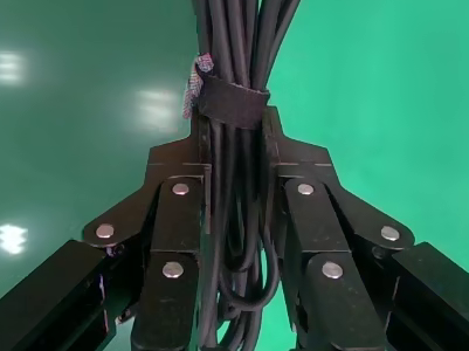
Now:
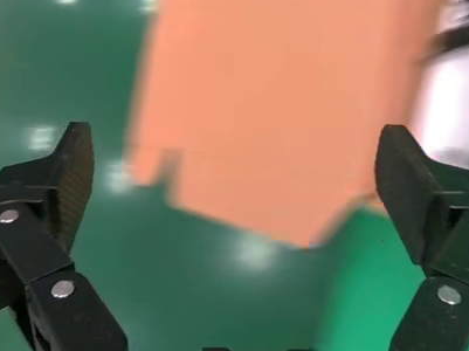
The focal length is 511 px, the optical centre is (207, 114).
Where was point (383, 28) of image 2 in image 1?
out of view
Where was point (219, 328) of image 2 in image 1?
[126, 43]
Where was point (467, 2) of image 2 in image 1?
out of view
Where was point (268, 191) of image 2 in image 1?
out of view
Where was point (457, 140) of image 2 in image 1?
out of view
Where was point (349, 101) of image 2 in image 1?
out of view
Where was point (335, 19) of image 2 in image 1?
out of view
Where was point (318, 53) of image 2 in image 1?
out of view
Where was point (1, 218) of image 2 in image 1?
on the gripper
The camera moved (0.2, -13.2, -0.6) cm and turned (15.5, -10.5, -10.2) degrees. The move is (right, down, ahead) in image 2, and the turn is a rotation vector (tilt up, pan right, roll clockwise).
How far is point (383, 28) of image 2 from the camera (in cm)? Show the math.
Match in image 1: out of view, so can't triangulate
Estimated depth ≈ 35.9 cm
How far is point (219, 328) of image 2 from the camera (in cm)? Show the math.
Match in image 1: (126, 43)
Lens distortion: small
Corrected for the turn = (126, 43) rotated by (-15.5, 10.5, 10.2) degrees = (222, 177)
Disparity in y = 177 - 328 = -151 px
Pixels from centre = 177 - 114 = 63 px
Depth = (focal length · move down - pixels from centre · move ahead) / disparity = (511 · (-13.2) - 63 · (-0.6)) / (-151) = (-6745.2 - (-37.8)) / (-151) = -6707.4 / (-151) = 44.4 cm
